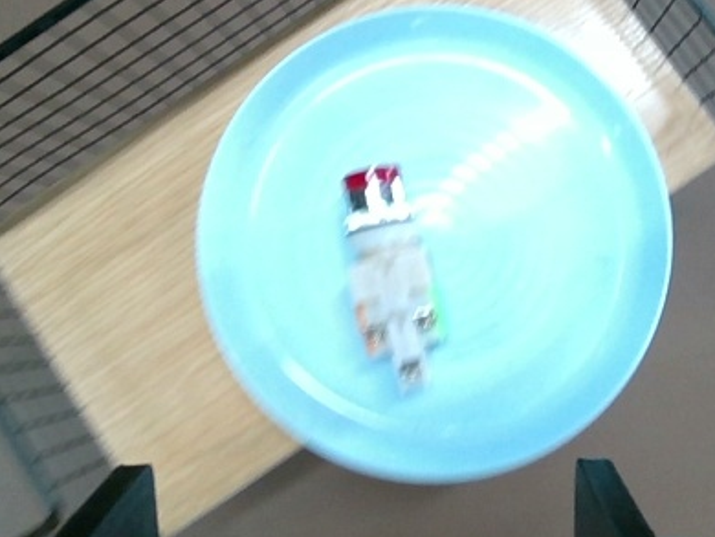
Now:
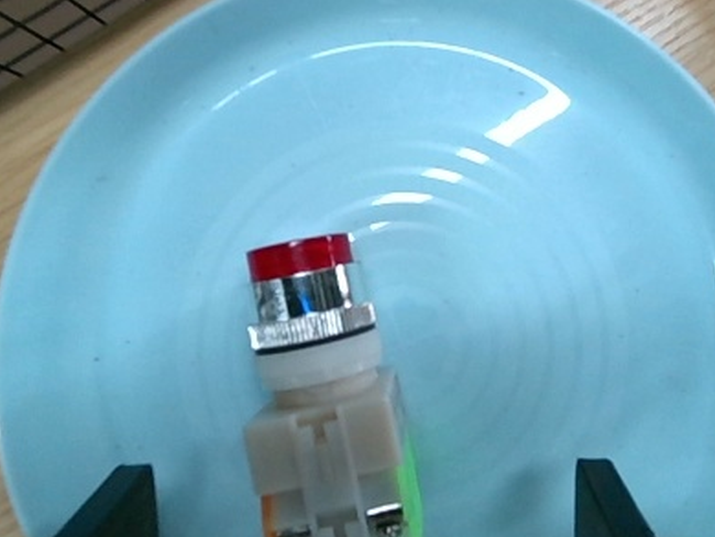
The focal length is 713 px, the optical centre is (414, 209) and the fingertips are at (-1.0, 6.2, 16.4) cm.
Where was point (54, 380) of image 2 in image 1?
[231, 259]
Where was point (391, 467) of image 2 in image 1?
[425, 288]
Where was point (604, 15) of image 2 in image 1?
[548, 35]
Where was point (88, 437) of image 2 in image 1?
[252, 290]
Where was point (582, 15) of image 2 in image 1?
[532, 37]
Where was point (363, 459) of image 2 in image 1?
[410, 284]
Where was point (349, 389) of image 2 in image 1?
[400, 250]
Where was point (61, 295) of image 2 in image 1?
[232, 209]
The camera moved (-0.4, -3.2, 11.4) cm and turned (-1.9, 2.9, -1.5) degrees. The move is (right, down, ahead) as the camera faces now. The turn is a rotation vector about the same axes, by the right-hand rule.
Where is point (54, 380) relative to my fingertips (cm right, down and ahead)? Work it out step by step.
Match in image 1: (231, 259)
Lens distortion: small
With the camera's turn undone = (231, 259) rotated by (1.9, -2.9, 1.5) degrees = (191, 230)
Shift in y = 230 - 380 = -150 px
Pixels from centre = 230 - 209 = 21 px
Depth = (focal length * move down - pixels from centre * move ahead) / shift = (713 * (-3.2) - 21 * 11.4) / (-150) = (-2281.6 - 239.4) / (-150) = -2521 / (-150) = 16.8 cm
Right of the camera = (x - centre x) * depth / focal length = (54 - 414) * 16.8 / 713 = -8.5 cm
Down from the camera = (y - centre y) * depth / focal length = (380 - 209) * 16.8 / 713 = 4.0 cm
Offset = (right, down, depth) - fingertips = (-8.5, 4.0, 16.8) - (-1.0, 6.2, 16.4) = (-7.5, -2.2, 0.4) cm
Between the fingers? no
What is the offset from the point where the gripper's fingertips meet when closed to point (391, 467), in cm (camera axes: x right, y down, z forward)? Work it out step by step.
Match in image 1: (425, 288)
Lens distortion: small
With the camera's turn undone = (425, 288) rotated by (1.9, -2.9, 1.5) degrees = (387, 264)
Shift in y = 264 - 467 = -203 px
Pixels from centre = 264 - 209 = 55 px
Depth = (focal length * move down - pixels from centre * move ahead) / shift = (713 * (-3.2) - 55 * 11.4) / (-203) = (-2281.6 - 627) / (-203) = -2908.6 / (-203) = 14.3 cm
Right of the camera = (x - centre x) * depth / focal length = (391 - 414) * 14.3 / 713 = -0.5 cm
Down from the camera = (y - centre y) * depth / focal length = (467 - 209) * 14.3 / 713 = 5.2 cm
Offset = (right, down, depth) - fingertips = (-0.5, 5.2, 14.3) - (-1.0, 6.2, 16.4) = (0.5, -1.0, -2.1) cm
Between the fingers? maybe
